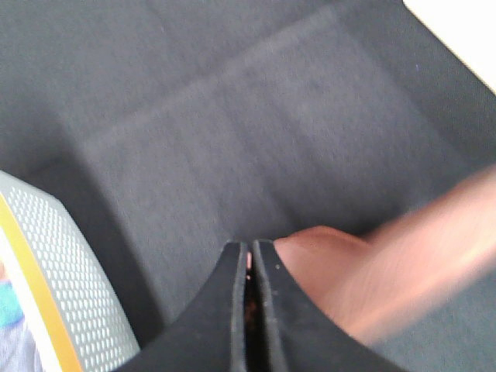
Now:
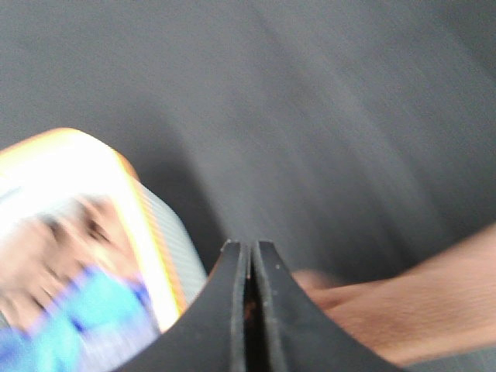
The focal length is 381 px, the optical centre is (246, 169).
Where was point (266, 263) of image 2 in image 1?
on the gripper
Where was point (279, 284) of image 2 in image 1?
on the gripper
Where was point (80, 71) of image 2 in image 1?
out of view
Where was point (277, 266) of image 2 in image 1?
on the gripper
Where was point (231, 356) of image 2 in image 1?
on the gripper
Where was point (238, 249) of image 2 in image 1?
on the gripper
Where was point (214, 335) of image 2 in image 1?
on the gripper
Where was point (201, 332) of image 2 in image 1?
on the gripper
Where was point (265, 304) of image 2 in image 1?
on the gripper
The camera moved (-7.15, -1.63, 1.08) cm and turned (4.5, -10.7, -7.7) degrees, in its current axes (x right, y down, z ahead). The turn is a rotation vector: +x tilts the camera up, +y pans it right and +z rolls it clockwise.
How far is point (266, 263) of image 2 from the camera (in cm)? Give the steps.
Same point in image 1: it moves with the camera, so can't triangulate
Depth ≈ 10.1 cm
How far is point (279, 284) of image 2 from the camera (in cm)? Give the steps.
Same point in image 1: it moves with the camera, so can't triangulate
Depth ≈ 9.0 cm
